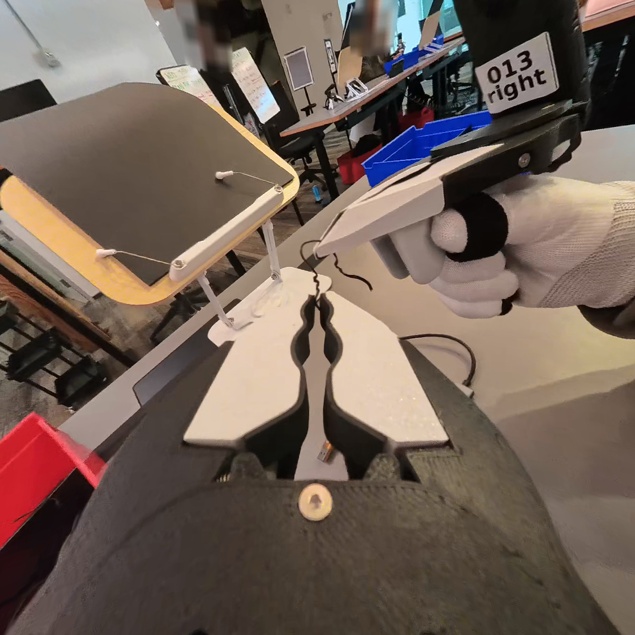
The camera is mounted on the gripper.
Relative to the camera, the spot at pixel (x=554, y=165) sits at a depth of 7 inches.
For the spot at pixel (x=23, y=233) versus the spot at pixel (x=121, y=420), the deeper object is the spot at pixel (x=23, y=233).
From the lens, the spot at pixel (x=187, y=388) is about 3 inches away.
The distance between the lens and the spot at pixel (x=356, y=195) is 30 inches.
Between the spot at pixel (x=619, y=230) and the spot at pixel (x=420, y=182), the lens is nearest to the spot at pixel (x=420, y=182).
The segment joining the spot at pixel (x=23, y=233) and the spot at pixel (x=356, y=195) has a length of 144 inches.
